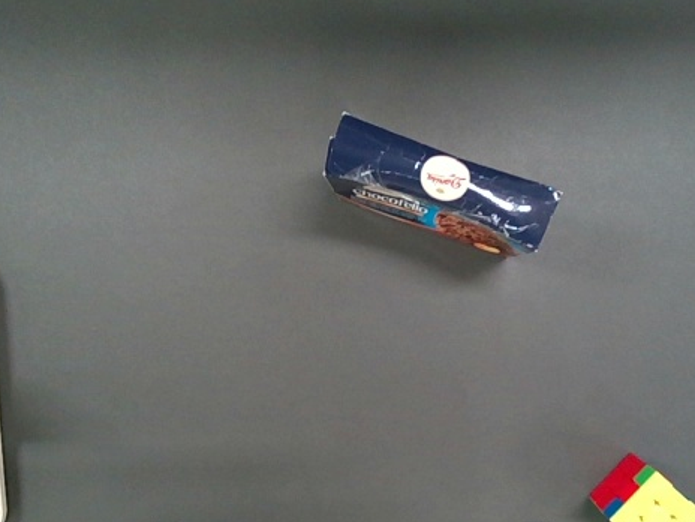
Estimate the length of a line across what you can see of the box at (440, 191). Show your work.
True size ≈ 15.2 cm
Edge pixels: (329, 151), (546, 229)
Size in the image = √((546 - 329)² + (229 - 151)²) = 231 px
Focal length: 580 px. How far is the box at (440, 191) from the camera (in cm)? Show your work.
Distance = focal length × true size / size in the image = 580 × 15.2 / 231 = 38.2 cm
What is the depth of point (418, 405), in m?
0.517
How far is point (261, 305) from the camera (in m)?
0.513
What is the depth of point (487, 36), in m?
0.491
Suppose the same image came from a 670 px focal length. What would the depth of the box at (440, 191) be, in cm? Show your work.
Distance = focal length × true size / size in the image = 670 × 15.2 / 231 = 44.1 cm
